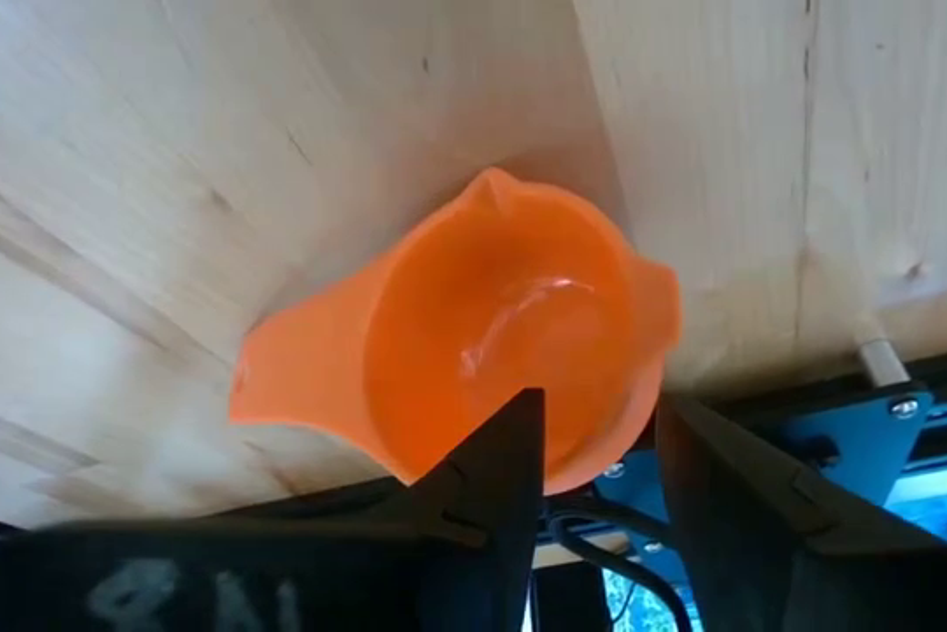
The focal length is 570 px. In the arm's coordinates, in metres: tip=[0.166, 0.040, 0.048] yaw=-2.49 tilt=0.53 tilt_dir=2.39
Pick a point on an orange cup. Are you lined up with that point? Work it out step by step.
Orange cup: at (512, 301)
Where the gripper would land: (564, 244)
Gap right in the image ≈ -0.013 m
Gap up in the image ≈ -0.022 m
Image right, in the arm's axes = (cos(yaw), sin(yaw)) = (cos(-2.49), sin(-2.49)) = (-0.795, -0.606)
Image up, in the arm's axes = (-sin(yaw), cos(yaw)) = (0.606, -0.795)
Move = gap right * image right + gap up * image up = -0.013 * (-0.795, -0.606) + (-0.022) * (0.606, -0.795) = (-0.003, 0.025) m
New position = tip + move = (0.166, 0.040) + (-0.003, 0.025) = (0.163, 0.065) m
Distance to move = sqrt((-0.003)^2 + 0.025^2) = 0.025 m
Lined up (within 0.02 m)? 0.025 >= 0.02, so no
